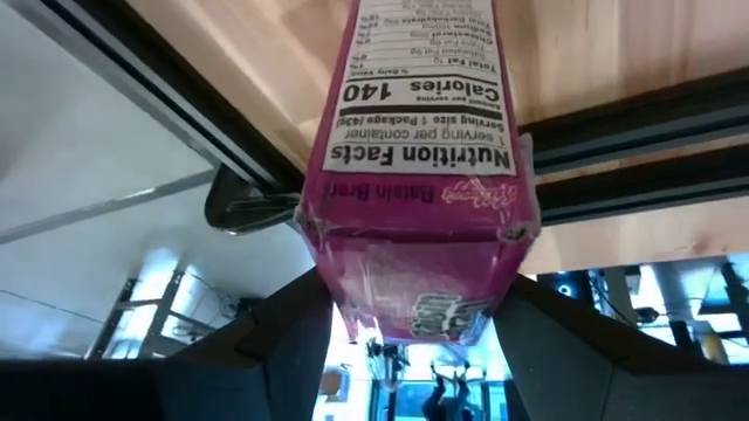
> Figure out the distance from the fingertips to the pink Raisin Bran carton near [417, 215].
4.9 cm
